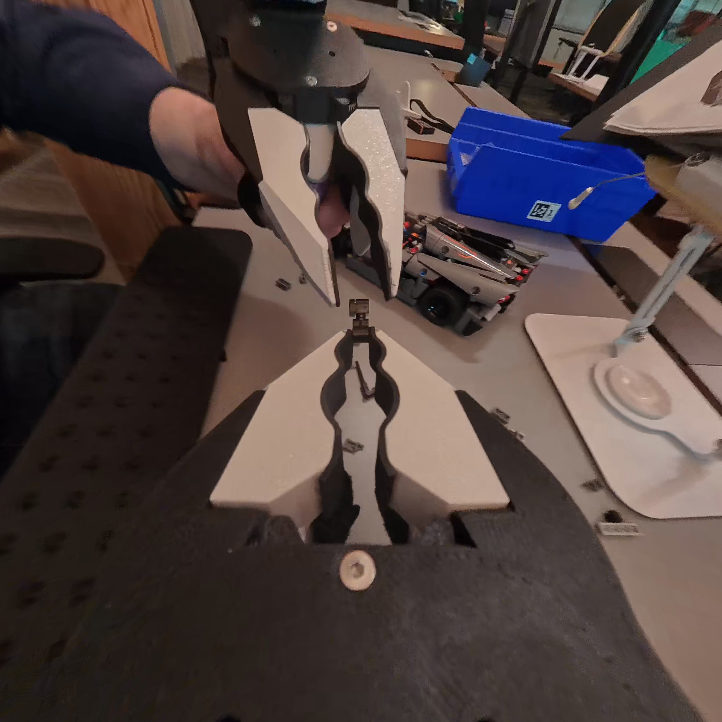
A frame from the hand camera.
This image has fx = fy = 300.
### For this image, determine the depth of point [622, 538]. A rough figure will do.
23 cm

### How much more distant than point [184, 481] is point [695, 143]? A rough figure will do.
16 cm

### Tell me the distance from the viewpoint to point [123, 269]. A rough figure will do.
71 cm

### Estimate depth: point [404, 301]. A rough figure will do.
36 cm

